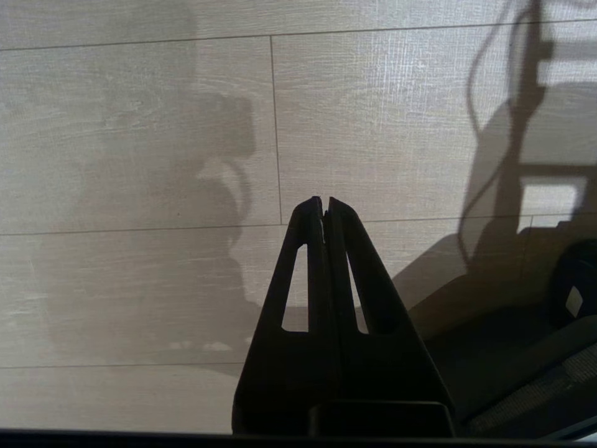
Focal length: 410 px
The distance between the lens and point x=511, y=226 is 46.2 centimetres.
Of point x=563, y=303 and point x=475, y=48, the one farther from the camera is point x=563, y=303.
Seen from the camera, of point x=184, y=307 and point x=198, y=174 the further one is point x=184, y=307.
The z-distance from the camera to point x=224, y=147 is 42.4 centimetres.
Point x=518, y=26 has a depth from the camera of 38.2 centimetres.
